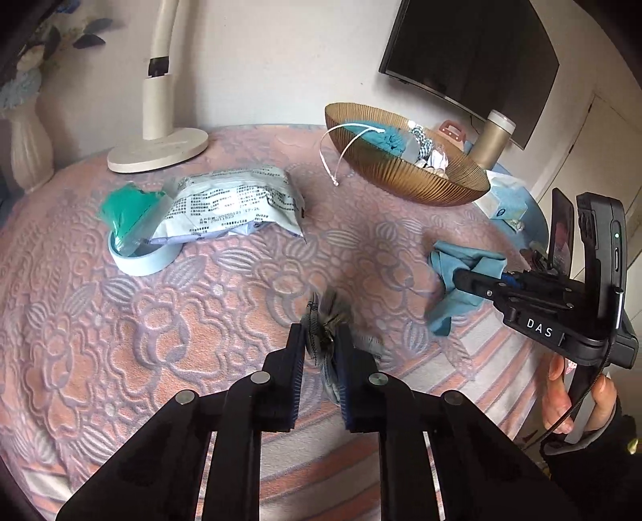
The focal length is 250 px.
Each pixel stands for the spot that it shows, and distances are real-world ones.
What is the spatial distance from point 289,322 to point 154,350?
9.4cm

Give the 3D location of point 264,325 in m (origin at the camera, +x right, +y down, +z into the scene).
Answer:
(-0.035, 0.038, 0.157)

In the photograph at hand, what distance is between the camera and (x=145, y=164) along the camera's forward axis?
0.219 m

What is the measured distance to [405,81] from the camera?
1.147ft

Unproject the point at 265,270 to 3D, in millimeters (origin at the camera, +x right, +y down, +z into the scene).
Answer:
(-40, 2, 185)

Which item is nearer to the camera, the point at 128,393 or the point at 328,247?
the point at 128,393

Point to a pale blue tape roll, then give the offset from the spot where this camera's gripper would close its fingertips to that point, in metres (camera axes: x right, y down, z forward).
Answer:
(140, 261), offset (-0.128, -0.039, 0.014)

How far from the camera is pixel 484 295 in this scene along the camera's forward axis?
0.160m

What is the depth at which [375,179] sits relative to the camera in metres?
0.273

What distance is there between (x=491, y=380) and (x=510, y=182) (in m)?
0.440

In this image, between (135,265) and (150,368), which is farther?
(135,265)

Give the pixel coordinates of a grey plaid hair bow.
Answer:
(327,317)

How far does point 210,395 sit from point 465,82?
0.688 meters

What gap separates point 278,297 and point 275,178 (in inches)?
3.71

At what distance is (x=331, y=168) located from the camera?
31.5cm

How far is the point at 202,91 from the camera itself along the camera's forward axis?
1.013 feet

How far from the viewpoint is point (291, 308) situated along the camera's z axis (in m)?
0.170

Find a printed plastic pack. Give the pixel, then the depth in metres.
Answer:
(236, 205), 0.169 metres

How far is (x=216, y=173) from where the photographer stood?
182 millimetres

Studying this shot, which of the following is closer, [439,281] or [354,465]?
[354,465]
